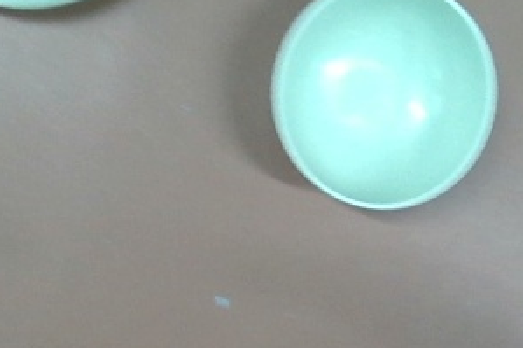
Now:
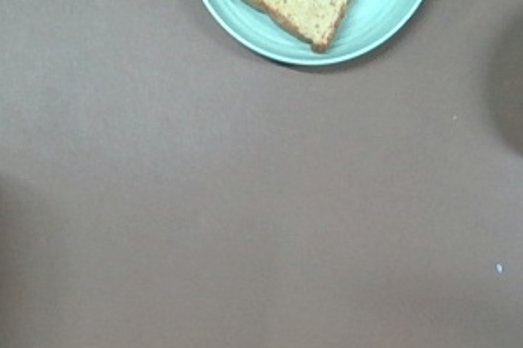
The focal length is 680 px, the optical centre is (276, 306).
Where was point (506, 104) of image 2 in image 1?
[249, 102]
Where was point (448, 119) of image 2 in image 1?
[176, 109]
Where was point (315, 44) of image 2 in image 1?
out of view
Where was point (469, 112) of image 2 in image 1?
[203, 105]
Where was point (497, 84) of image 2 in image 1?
[241, 76]
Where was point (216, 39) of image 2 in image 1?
out of view
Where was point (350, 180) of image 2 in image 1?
[43, 165]
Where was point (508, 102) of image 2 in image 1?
[251, 100]
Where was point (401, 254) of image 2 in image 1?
[100, 268]
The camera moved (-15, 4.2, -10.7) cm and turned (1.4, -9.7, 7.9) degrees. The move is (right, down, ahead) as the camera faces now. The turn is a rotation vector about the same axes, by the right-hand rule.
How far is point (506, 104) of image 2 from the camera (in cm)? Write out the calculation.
In image 1: (249, 102)
Lens distortion: small
With the camera's turn undone = (249, 102) rotated by (-1.4, 9.7, -7.9) degrees = (337, 117)
Disparity in x = 337 - 506 = -169 px
Pixels from centre = 337 - 276 = 61 px
Depth = (focal length * move right - pixels from centre * move ahead) / disparity = (680 * (-15) - 61 * (-10.7)) / (-169) = (-10200 - (-652.7)) / (-169) = -9547.3 / (-169) = 56.5 cm
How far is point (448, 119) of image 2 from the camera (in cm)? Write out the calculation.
In image 1: (176, 109)
Lens distortion: small
With the camera's turn undone = (176, 109) rotated by (-1.4, 9.7, -7.9) degrees = (267, 137)
Disparity in x = 267 - 448 = -181 px
Pixels from centre = 267 - 276 = -9 px
Depth = (focal length * move right - pixels from centre * move ahead) / disparity = (680 * (-15) - (-9) * (-10.7)) / (-181) = (-10200 - 96.3) / (-181) = -10296.3 / (-181) = 56.9 cm
